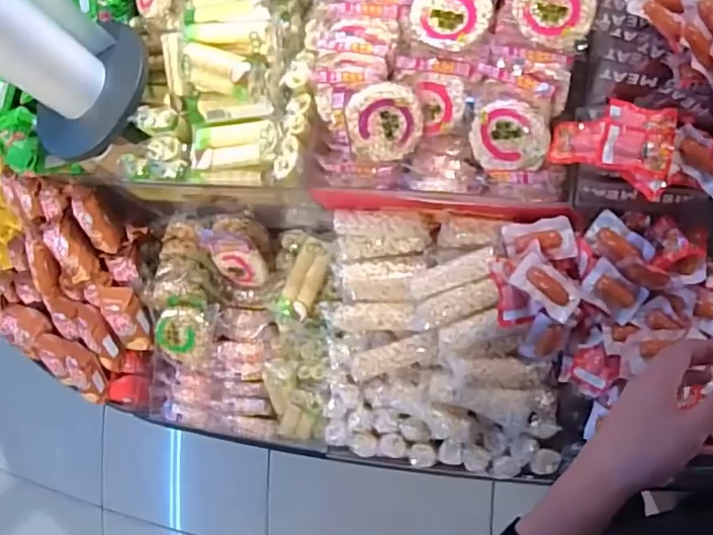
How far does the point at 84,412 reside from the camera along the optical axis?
1648mm

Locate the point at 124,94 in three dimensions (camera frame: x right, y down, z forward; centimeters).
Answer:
(-28.4, -19.2, 67.6)

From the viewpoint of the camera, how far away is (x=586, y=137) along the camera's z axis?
55.7 centimetres

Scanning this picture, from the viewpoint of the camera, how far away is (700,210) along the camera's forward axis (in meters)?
0.544

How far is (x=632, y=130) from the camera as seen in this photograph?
51.4cm

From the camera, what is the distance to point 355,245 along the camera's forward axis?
0.720 meters

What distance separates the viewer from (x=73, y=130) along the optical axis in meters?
0.697

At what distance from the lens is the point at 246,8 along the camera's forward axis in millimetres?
637

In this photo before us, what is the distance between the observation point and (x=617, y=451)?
0.347 meters

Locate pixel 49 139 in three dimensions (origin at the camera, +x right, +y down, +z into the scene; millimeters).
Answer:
(-403, -153, 711)

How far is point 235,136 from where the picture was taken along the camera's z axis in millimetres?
649
